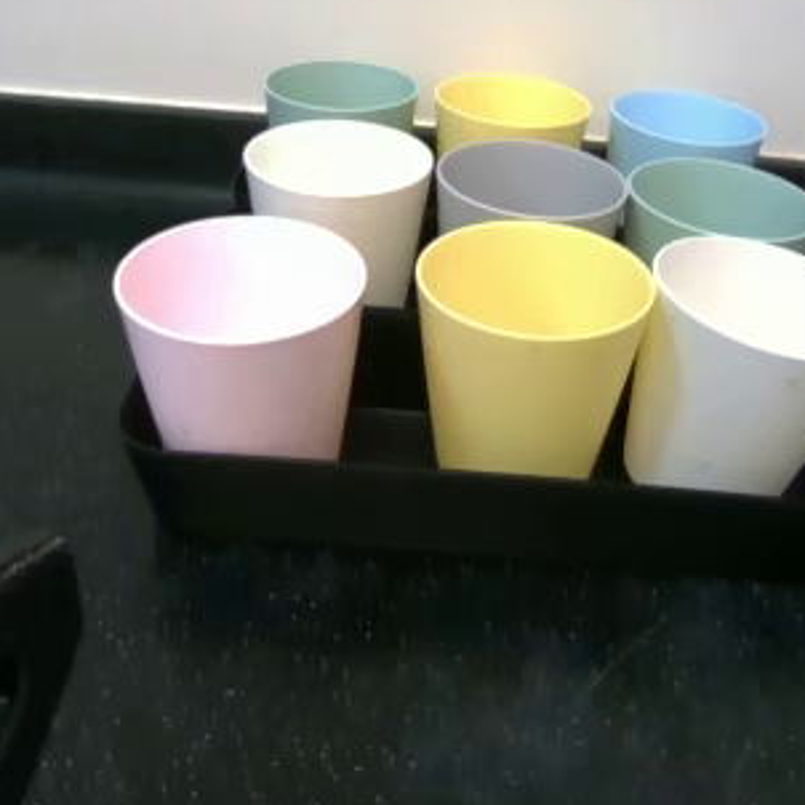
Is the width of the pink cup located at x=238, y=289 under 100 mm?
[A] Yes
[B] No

[A] Yes

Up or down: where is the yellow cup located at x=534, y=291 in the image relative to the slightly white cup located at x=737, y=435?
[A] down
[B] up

[B] up

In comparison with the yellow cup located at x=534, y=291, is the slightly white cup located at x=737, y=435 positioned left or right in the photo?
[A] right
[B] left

[A] right

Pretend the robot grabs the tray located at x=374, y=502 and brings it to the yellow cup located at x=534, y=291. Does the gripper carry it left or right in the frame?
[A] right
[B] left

[A] right

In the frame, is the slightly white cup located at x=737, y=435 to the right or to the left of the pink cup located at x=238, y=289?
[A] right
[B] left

[A] right

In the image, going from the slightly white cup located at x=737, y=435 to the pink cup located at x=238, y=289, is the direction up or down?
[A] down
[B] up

[B] up

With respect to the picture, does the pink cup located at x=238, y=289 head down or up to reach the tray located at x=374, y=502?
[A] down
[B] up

[A] down

